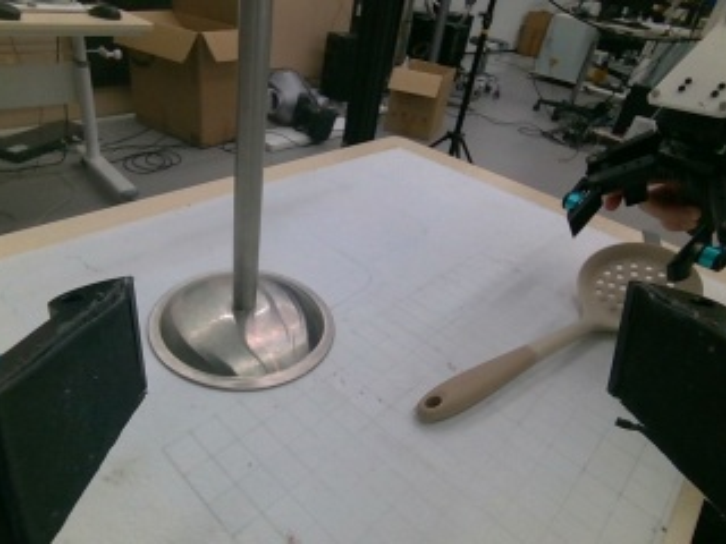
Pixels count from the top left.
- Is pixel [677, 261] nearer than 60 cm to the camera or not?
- yes
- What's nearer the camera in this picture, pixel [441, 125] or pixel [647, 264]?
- pixel [647, 264]
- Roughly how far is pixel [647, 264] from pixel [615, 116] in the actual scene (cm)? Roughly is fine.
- 356 cm
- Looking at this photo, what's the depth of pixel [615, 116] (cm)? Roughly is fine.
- 356 cm
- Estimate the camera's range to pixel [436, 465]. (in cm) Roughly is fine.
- 32 cm
